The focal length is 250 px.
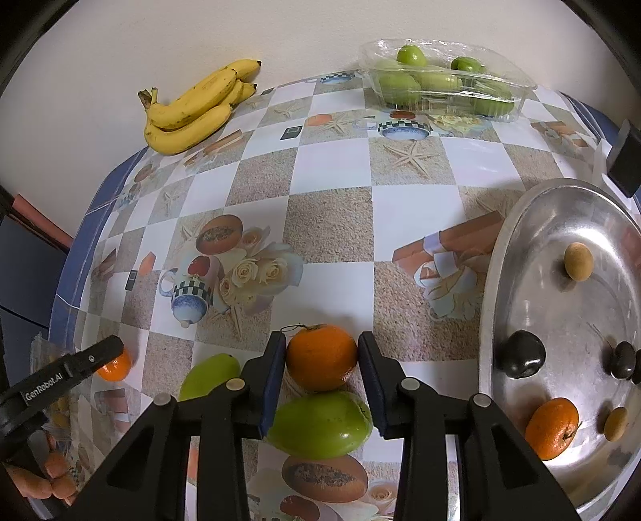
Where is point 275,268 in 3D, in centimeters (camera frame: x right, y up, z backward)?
(-3.1, 0.5, -17.1)

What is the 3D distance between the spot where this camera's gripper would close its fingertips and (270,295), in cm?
5.4

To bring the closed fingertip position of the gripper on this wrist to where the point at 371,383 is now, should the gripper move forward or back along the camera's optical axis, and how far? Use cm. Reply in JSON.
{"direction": "back", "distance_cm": 4.2}

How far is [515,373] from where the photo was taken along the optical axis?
9.1 centimetres

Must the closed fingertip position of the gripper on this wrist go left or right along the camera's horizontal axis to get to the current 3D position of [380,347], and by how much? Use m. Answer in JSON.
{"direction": "right", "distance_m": 0.034}

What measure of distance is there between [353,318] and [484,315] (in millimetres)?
75

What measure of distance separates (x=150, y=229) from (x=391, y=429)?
0.306 meters

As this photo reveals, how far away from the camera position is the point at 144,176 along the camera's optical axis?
1.043 ft

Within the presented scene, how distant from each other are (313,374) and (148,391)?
172 millimetres

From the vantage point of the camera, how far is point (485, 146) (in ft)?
0.525

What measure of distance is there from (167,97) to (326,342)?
497mm

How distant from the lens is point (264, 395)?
74 millimetres

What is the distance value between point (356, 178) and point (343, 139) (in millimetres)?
56

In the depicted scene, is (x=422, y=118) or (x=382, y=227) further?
(x=422, y=118)

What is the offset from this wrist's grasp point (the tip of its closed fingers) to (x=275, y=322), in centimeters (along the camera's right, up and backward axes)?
(-2.9, 0.6, -2.7)

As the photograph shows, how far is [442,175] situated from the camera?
160mm

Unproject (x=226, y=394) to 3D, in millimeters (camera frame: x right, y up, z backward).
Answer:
(-30, -39, -70)

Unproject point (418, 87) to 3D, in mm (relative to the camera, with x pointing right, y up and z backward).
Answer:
(95, 181, -170)

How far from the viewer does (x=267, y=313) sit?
0.160m

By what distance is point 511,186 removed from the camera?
0.465 ft

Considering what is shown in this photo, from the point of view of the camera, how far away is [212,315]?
0.172 metres

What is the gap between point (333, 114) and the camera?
0.225m

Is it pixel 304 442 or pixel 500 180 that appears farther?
pixel 500 180

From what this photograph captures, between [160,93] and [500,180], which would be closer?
[500,180]

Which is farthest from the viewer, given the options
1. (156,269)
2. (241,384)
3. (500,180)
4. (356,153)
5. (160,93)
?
(160,93)

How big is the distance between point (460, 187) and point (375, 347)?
136mm

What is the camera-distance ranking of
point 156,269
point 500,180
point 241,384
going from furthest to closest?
point 156,269, point 500,180, point 241,384
